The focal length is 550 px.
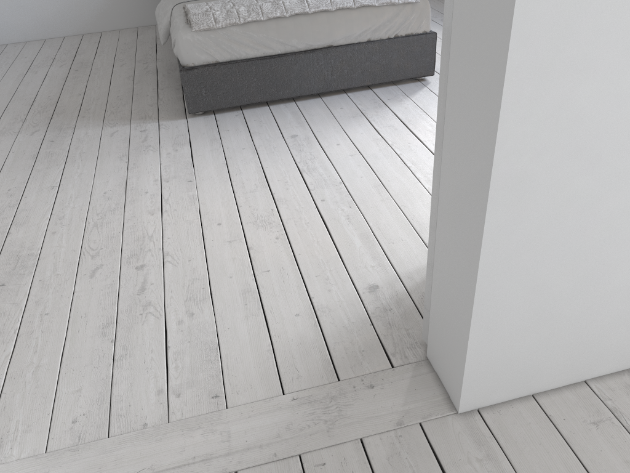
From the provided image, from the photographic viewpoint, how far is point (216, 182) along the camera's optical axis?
2.75 m

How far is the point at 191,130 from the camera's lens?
10.8ft

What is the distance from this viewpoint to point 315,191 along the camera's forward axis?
8.56ft

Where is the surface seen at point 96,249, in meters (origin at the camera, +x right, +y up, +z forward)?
(-0.94, -0.06, 2.34)

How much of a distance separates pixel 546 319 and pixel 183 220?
1.63 meters

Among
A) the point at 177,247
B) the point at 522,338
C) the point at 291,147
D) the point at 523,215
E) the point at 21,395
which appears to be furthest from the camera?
the point at 291,147

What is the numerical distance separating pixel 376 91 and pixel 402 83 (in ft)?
0.72

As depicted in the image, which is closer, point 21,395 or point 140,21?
point 21,395

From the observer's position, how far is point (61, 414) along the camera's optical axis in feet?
5.41

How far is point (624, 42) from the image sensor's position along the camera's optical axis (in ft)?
3.32

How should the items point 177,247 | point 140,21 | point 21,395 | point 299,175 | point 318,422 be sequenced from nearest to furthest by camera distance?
point 318,422, point 21,395, point 177,247, point 299,175, point 140,21

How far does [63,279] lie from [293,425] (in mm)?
1194

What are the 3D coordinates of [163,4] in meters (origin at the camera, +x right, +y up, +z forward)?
(-1.11, 1.69, 4.00)

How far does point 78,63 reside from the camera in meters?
4.53

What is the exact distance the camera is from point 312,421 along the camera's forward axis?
1563 millimetres

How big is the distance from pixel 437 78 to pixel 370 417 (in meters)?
2.75

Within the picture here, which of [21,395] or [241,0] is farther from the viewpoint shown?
[241,0]

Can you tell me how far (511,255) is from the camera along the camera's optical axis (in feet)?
4.11

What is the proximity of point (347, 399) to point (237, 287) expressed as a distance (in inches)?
26.3

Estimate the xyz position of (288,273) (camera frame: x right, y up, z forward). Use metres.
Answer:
(-0.10, -0.15, 2.12)

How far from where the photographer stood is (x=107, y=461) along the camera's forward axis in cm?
150

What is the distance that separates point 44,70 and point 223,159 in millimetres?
2451

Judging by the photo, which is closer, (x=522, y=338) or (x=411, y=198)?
(x=522, y=338)
